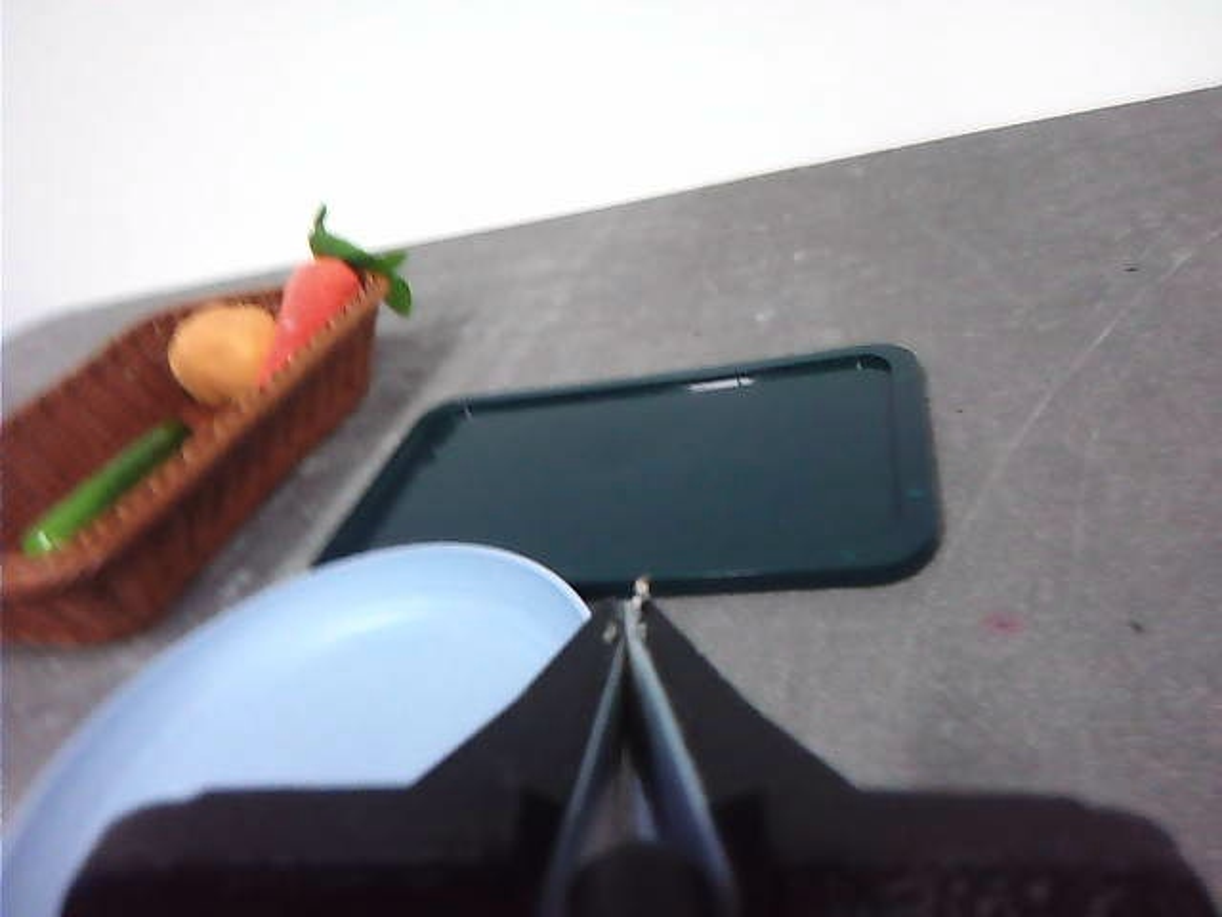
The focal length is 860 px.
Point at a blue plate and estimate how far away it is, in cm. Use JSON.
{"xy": [358, 669], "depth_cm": 32.3}
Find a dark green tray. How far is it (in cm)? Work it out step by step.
Location: (778, 472)
Opposite edges: (339, 531), (932, 457)
Span in the image = sqrt((932 - 339)**2 + (531 - 457)**2) = 598 px
Real span ~ 26.7 cm
Distance from the camera = focal length * real span / span in the image = 860 * 26.7 / 598 = 38.4 cm
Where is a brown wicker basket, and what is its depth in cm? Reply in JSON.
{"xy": [107, 583], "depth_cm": 35.5}
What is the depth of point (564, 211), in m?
0.78
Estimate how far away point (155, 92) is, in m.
0.79
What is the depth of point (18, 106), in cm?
82.4
